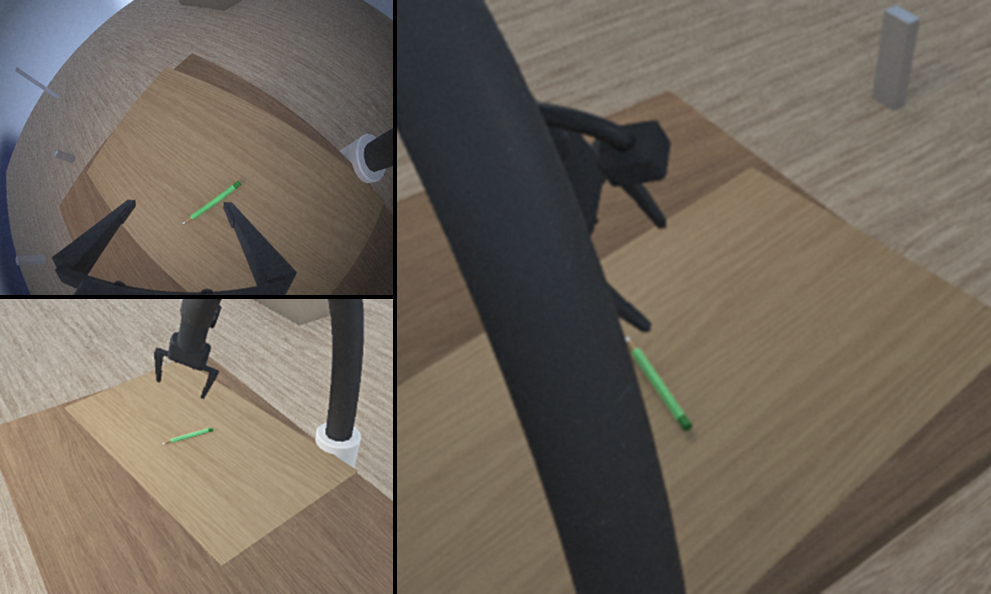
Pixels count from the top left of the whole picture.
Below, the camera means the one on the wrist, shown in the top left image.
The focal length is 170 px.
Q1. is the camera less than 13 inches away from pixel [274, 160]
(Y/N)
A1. Y

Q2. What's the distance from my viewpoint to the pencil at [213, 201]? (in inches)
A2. Depth: 10.1 inches.

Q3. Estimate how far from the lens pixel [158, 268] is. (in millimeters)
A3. About 248 millimeters.

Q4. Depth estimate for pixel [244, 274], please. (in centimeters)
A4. Depth: 20.8 centimeters.

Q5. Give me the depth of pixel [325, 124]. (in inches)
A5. I'd estimate 35.2 inches.

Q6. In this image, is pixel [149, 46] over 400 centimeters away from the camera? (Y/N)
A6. N

